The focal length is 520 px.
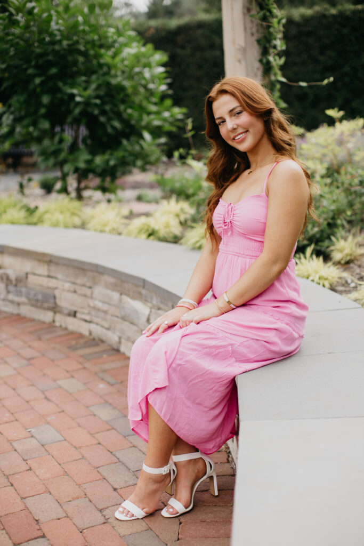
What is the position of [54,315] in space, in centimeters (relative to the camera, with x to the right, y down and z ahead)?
(-104, 35, 427)

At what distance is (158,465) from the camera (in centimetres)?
188

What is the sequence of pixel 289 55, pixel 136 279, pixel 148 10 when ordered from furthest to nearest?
1. pixel 148 10
2. pixel 289 55
3. pixel 136 279

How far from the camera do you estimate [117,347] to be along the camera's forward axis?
3.75 m

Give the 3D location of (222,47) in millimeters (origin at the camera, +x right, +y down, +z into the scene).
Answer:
(782, -4347, 10117)

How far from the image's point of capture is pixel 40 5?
491 cm

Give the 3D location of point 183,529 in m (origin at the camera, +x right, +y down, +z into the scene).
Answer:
(0.01, 0.92, 1.88)

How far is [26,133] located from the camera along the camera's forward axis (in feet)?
18.9

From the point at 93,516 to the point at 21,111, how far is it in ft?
14.8

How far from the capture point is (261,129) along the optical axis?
2.12 m

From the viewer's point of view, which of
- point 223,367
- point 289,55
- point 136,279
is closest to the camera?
point 223,367

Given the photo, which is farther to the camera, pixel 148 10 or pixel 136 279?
pixel 148 10

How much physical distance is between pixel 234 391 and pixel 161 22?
10255 mm

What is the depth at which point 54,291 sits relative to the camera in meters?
4.21

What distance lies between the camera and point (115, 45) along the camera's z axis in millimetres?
5441

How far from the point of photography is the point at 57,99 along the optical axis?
5254 mm

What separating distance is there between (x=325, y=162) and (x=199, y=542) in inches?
149

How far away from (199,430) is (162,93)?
5.28m

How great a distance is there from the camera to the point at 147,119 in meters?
5.65

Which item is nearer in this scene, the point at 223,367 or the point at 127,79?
the point at 223,367

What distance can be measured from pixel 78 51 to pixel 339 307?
393cm

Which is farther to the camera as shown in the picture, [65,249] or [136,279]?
[65,249]

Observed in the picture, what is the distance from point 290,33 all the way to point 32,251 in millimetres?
7651
